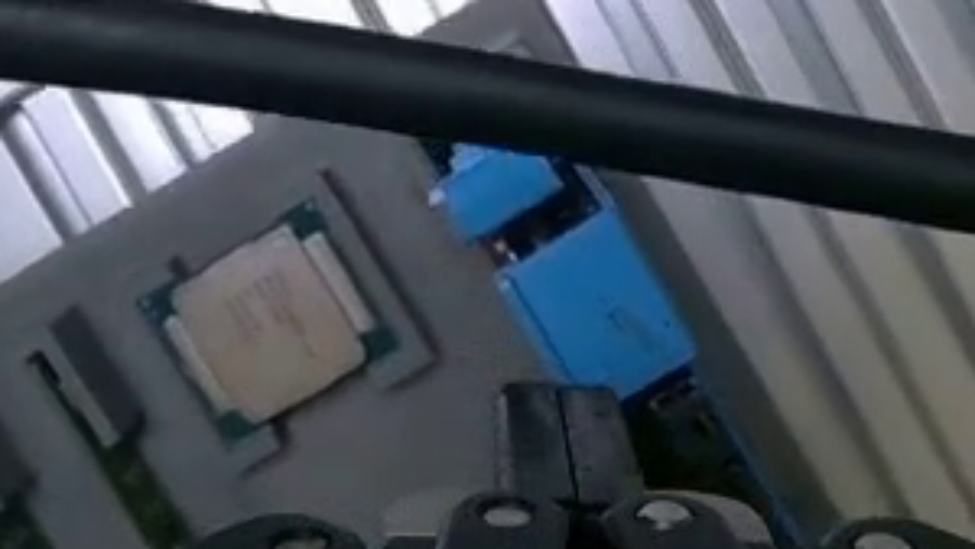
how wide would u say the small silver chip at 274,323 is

roughly 4.9 centimeters

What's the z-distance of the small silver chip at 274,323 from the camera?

roughly 32.9 centimeters

